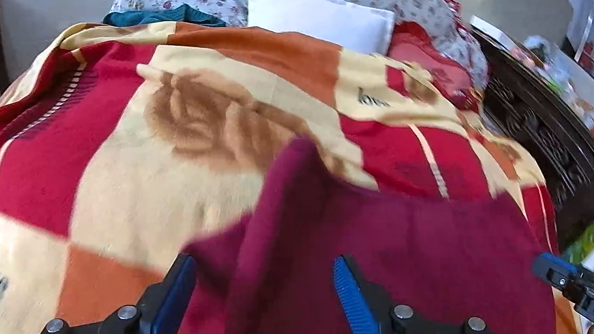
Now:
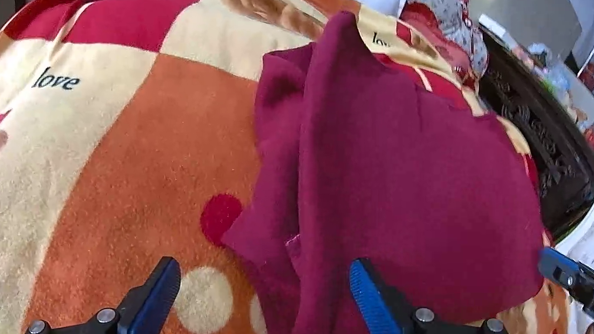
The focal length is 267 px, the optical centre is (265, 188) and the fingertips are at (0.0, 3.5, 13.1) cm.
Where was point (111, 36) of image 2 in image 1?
[26, 210]
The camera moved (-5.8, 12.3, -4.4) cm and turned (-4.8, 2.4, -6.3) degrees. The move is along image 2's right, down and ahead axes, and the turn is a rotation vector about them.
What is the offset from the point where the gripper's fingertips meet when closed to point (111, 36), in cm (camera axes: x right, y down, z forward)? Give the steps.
Same point in image 1: (26, 210)
Lens distortion: too large to triangulate
Depth ≈ 18.3 cm
Right of the camera ≈ -14.0 cm
Down from the camera ≈ -13.8 cm
From the fingertips = (right, down, depth) - fingertips = (-14.0, -13.8, 18.3) - (0.0, 3.5, 13.1) = (-14.0, -17.3, 5.2) cm
Is that point where the fingertips would close? no
